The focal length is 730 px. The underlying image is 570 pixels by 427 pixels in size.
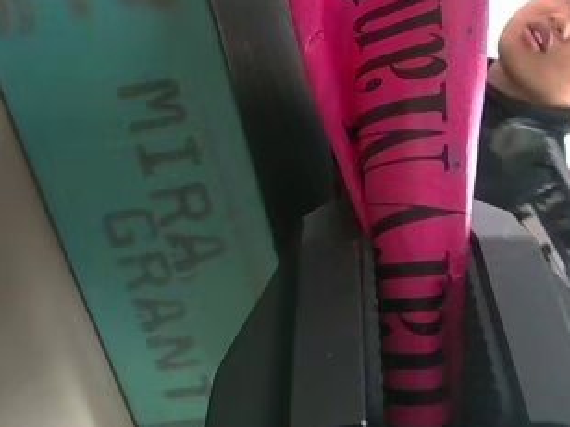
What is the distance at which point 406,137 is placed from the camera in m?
0.073

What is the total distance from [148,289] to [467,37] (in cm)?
6.8

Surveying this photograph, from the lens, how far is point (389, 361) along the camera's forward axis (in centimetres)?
7.6

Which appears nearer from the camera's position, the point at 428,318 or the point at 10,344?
the point at 428,318

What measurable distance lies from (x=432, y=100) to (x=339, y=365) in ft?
0.089

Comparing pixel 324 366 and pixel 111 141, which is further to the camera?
pixel 111 141

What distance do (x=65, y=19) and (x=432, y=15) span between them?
5.3 cm

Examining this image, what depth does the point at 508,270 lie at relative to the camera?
0.239 ft

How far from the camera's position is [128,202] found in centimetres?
11.1

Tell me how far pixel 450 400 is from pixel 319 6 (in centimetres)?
4.3

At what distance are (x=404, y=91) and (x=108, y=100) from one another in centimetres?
4.8

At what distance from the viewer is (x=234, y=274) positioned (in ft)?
0.372

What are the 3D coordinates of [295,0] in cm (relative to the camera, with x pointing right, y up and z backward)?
(0.1, 2.3, -7.6)

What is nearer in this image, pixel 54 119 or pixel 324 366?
pixel 324 366

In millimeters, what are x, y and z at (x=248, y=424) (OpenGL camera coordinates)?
(-3, -18, -64)

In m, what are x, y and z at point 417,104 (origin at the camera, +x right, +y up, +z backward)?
(0.013, 0.011, -0.072)

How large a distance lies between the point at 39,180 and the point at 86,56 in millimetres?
22

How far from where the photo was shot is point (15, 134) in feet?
0.355

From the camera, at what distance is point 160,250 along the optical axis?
114 millimetres

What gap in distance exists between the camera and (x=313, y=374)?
64 mm

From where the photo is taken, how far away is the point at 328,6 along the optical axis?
0.074m
